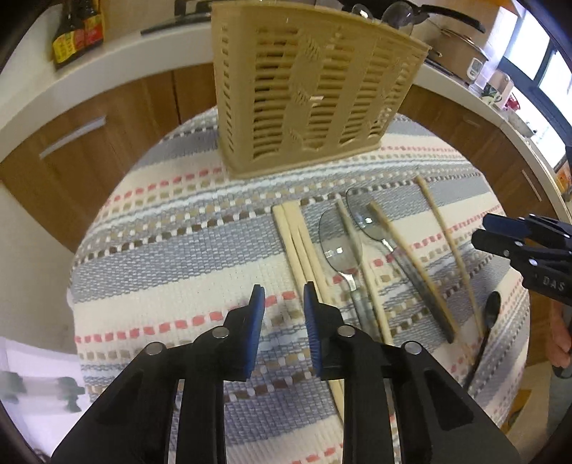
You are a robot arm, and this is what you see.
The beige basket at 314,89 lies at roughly 128 millimetres from the camera.
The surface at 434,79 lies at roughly 277 millimetres from the camera.
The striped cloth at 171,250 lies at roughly 150 millimetres from the camera.
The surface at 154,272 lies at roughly 140 millimetres from the camera.
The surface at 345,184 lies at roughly 199 millimetres from the camera.
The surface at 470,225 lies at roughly 207 millimetres from the camera.
